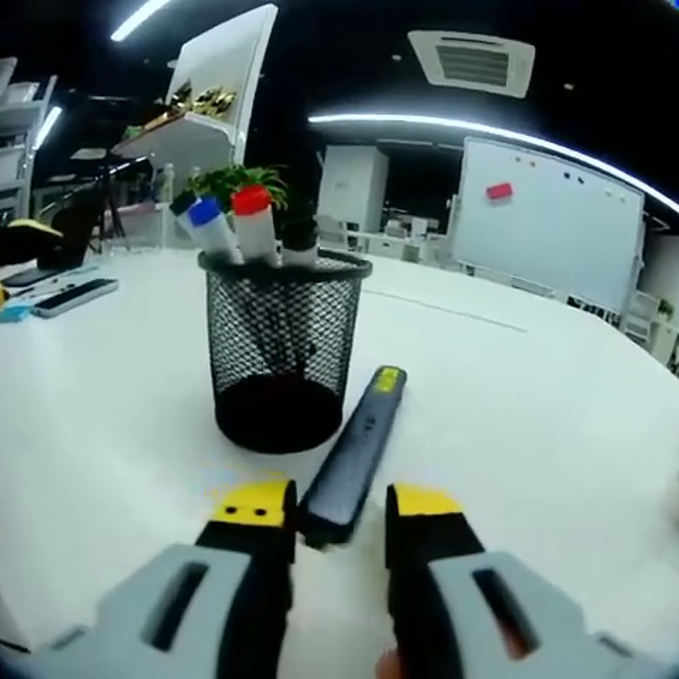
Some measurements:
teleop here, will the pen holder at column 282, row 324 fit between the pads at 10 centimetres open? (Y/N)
Y
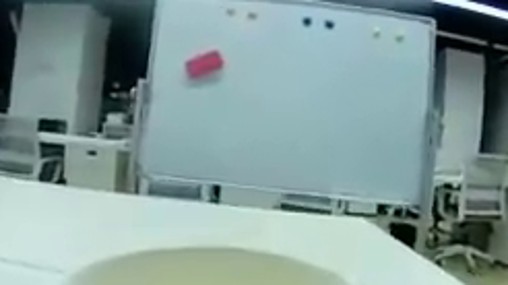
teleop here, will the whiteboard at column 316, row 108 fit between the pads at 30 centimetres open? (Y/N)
N
